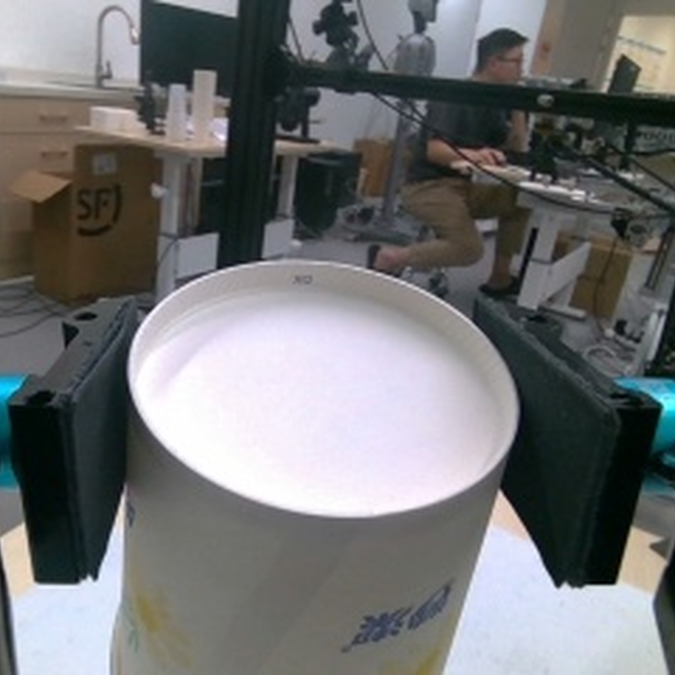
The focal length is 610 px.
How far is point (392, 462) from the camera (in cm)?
7.9
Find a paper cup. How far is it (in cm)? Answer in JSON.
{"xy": [322, 389], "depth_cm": 8.8}
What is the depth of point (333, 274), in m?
0.10
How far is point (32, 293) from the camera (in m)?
2.65
